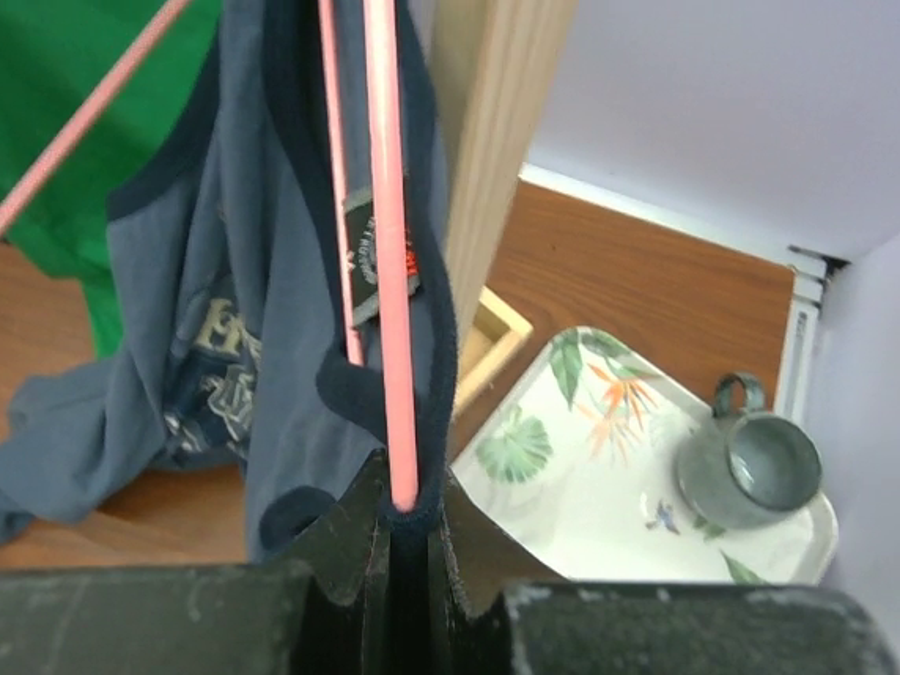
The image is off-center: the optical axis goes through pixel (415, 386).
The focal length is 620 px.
Taking the camera as the origin, where is the grey mug? Express it as x, y, z in millimetres along x right, y down, z forward.
291, 70, 511
